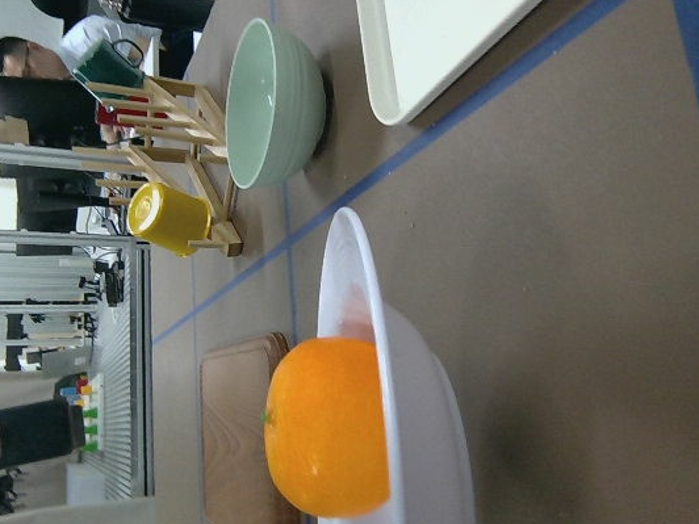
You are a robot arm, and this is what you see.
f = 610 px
Q: In this photo, does the spot at pixel <561, 455> lie less than 57 cm from the point the shot was taken from?
A: yep
Q: Along the viewing direction, how far away is the spot at pixel <351, 16>?
A: 45.4 cm from the camera.
Q: Given the spot at pixel <413, 131> and the spot at pixel <669, 267>, return the one closer to the camera.
A: That would be the spot at pixel <669, 267>.
Q: What distance separates the spot at pixel <561, 455> from the spot at pixel <578, 385>?
A: About 3.1 cm apart.
Q: the depth at the spot at pixel <507, 307>?
A: It's 29.2 cm away.
Q: Please tell me the depth of the spot at pixel <578, 385> as seen from the camera.
A: I'd say 25.1 cm.
Q: Give me the depth of the spot at pixel <560, 269>.
A: That's 26.3 cm.
